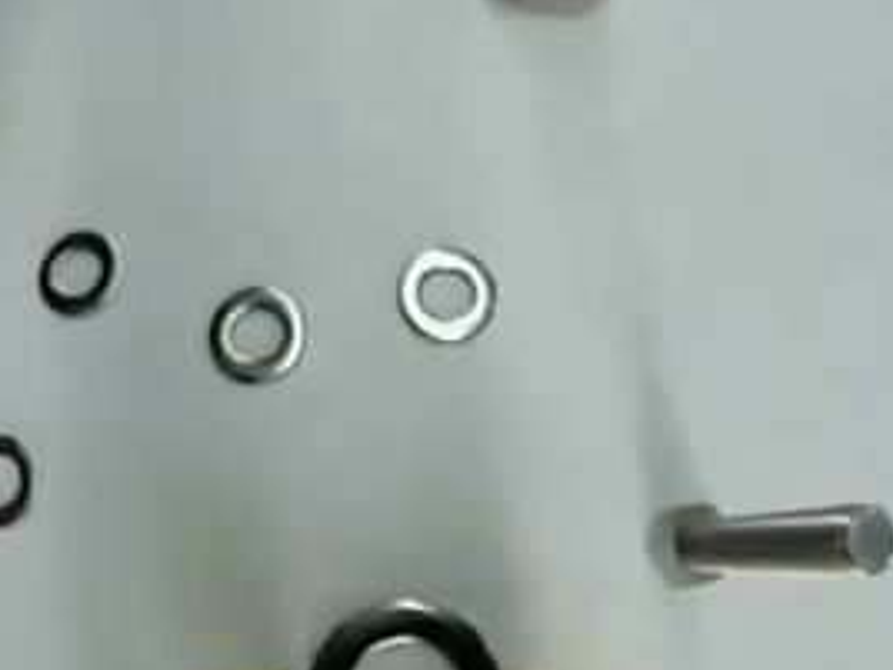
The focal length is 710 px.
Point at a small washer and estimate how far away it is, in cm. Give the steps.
Position in the image: (451, 331)
Edge pixels: (401, 295), (494, 295)
Span in the image = 494 - 401 = 93 px
Physical span ≈ 1.9 cm
Depth = focal length * physical span / span in the image = 710 * 1.9 / 93 = 14.5 cm
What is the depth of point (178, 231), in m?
0.14
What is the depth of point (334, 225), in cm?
14.4
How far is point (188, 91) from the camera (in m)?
0.15
